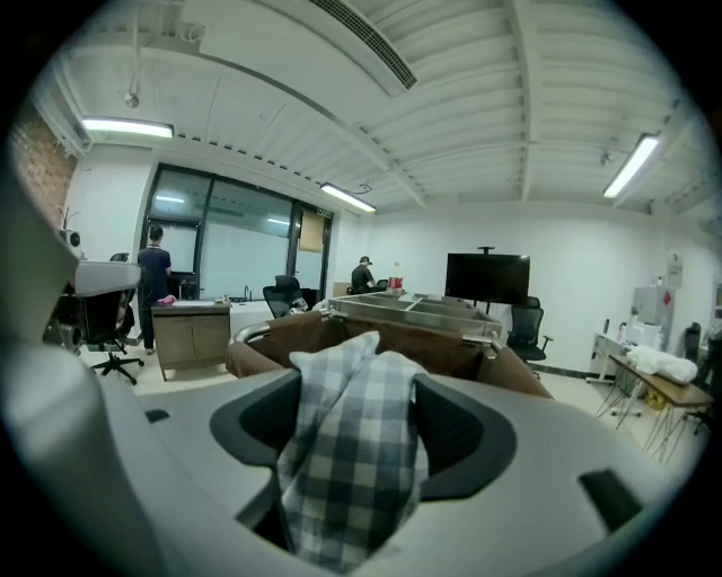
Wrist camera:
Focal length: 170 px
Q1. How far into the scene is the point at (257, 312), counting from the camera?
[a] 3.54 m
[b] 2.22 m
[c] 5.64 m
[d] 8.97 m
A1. [b] 2.22 m

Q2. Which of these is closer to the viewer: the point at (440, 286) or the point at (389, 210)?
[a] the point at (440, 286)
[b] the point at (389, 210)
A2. [a] the point at (440, 286)

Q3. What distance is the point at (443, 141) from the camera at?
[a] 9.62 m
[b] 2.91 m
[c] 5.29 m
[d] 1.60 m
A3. [d] 1.60 m

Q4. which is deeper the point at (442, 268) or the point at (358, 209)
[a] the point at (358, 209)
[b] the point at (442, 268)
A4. [a] the point at (358, 209)

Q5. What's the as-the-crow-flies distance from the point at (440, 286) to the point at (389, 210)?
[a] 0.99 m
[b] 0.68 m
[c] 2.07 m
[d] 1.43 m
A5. [c] 2.07 m

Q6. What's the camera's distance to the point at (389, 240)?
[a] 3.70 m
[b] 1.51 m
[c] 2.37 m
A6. [a] 3.70 m

